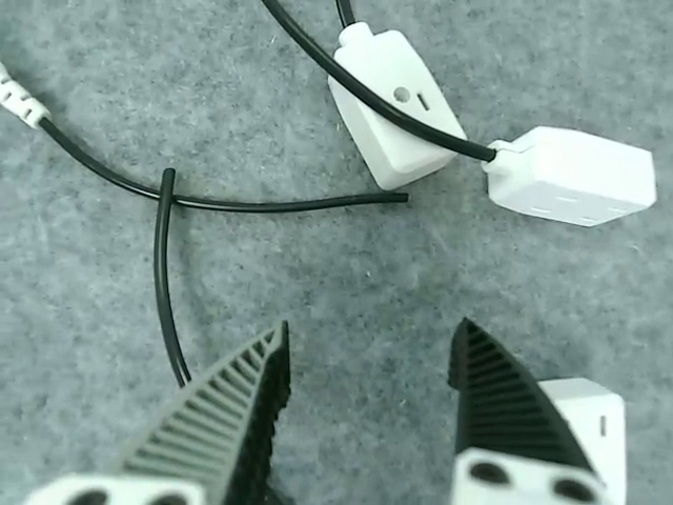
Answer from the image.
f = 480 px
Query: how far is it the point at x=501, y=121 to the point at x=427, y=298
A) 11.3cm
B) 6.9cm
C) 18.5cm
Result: B) 6.9cm
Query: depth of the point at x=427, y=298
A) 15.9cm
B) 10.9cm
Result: A) 15.9cm
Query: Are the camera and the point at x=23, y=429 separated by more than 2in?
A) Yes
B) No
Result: A) Yes
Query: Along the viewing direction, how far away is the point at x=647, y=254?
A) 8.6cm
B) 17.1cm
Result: B) 17.1cm
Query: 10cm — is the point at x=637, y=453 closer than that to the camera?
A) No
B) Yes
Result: A) No
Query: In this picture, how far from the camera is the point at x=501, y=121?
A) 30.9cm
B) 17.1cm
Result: B) 17.1cm
